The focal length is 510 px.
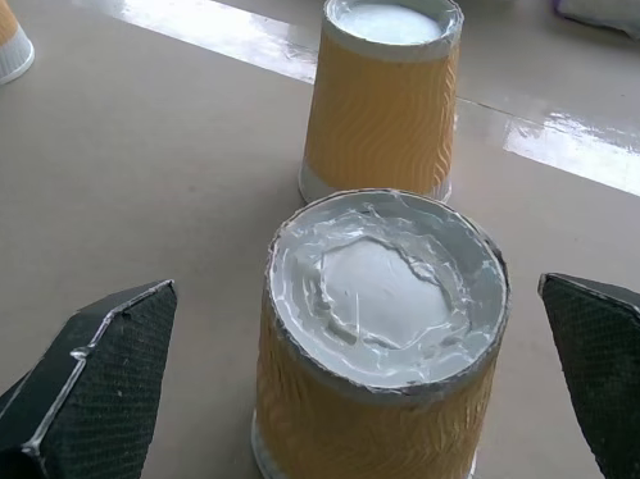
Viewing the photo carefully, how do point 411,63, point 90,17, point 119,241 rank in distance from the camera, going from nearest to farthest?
1. point 411,63
2. point 119,241
3. point 90,17

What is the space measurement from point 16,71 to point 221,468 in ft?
0.917

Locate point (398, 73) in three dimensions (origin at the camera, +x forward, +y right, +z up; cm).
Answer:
(18.8, 2.9, 6.2)

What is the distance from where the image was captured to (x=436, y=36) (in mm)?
189

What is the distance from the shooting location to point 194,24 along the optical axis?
14.08 inches

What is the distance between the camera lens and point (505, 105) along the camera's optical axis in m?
0.290

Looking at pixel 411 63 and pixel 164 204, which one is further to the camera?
pixel 164 204

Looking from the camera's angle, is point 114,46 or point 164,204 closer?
point 164,204

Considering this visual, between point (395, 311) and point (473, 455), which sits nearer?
point (395, 311)

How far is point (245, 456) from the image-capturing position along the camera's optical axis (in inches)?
6.38

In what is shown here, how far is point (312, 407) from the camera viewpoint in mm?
112

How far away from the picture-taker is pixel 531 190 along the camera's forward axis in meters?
0.242

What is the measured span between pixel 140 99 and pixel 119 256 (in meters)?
0.123

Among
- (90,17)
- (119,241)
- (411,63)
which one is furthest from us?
(90,17)

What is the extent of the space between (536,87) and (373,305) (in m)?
0.248

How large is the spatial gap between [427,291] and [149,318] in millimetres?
60

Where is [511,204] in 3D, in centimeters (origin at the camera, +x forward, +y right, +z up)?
(23.6, 8.9, 1.6)

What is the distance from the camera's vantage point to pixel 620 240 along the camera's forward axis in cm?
22.2

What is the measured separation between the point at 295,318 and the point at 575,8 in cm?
36.1

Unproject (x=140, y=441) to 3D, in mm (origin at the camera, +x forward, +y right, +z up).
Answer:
(81, -29, -33)

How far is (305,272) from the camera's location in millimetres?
117

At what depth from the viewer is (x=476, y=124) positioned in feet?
0.913

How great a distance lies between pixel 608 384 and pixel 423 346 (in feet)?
0.116
